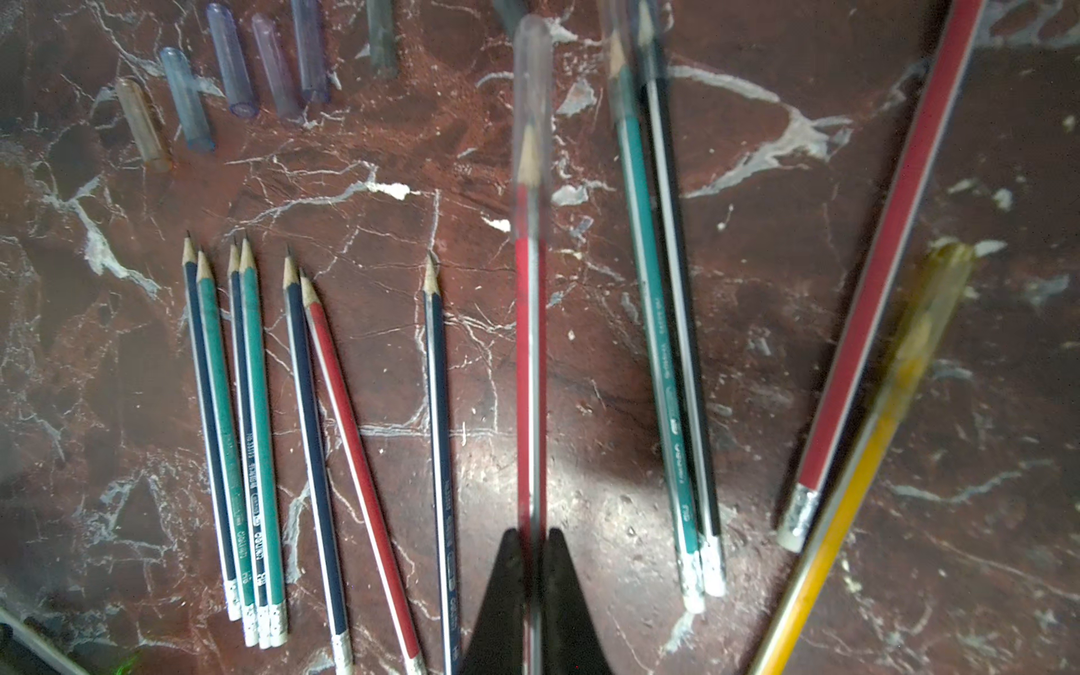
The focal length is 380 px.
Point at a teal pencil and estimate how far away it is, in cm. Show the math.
Pixel: (249, 277)
Endpoints: (248, 242), (278, 645)
Apparent span = √((278 − 248)² + (645 − 242)²) = 404 px
Physical span ≈ 18.2 cm
Distance from the camera = focal length × physical span ÷ apparent span = 380 × 18.2 ÷ 404 = 17.1 cm
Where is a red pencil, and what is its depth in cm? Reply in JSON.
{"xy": [313, 307], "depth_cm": 16.8}
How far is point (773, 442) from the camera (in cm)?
12.4
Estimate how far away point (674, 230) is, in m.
0.12
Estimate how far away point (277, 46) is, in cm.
17.1
